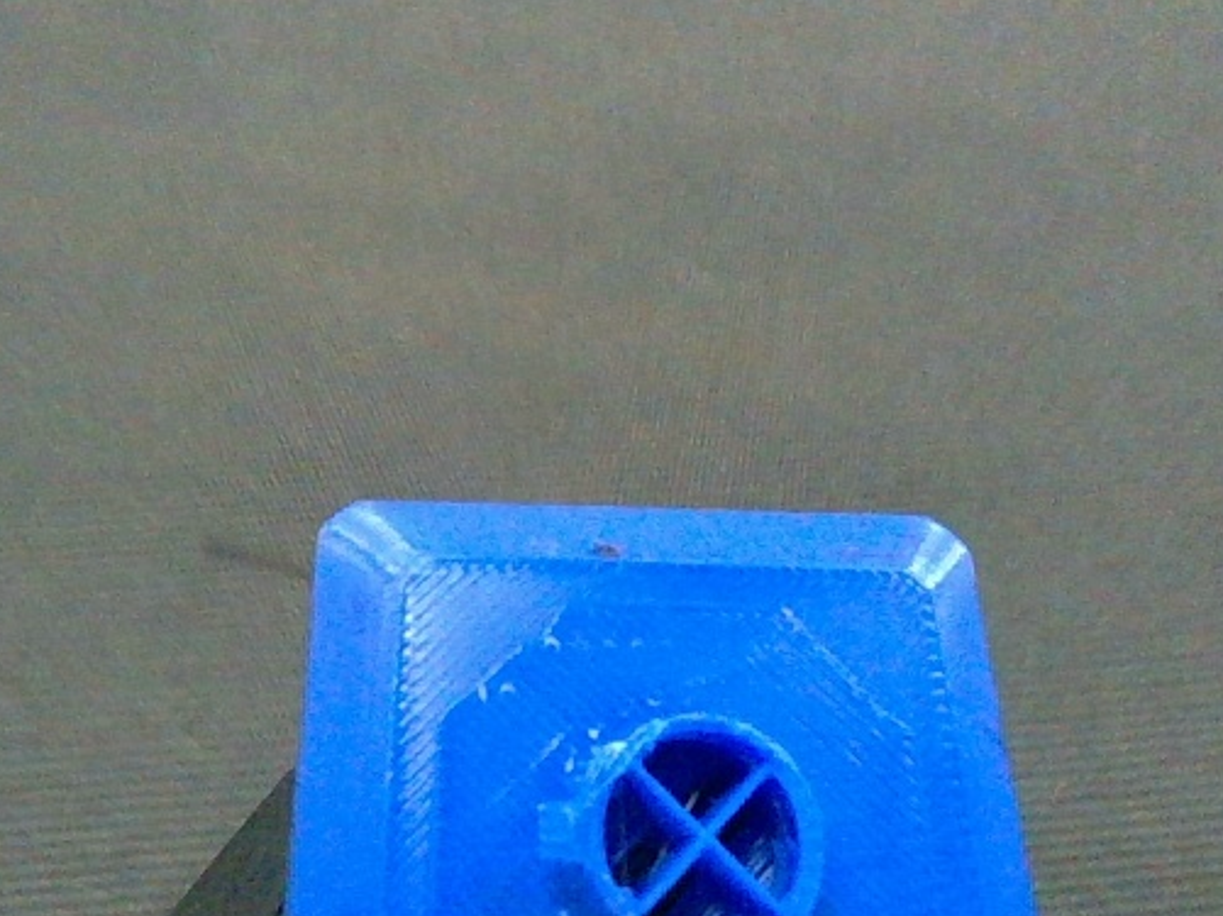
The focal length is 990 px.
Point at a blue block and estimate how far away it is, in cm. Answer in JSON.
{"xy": [655, 807], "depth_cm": 6.3}
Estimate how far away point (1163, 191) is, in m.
0.27
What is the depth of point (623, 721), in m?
0.07
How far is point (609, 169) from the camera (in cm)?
26.2
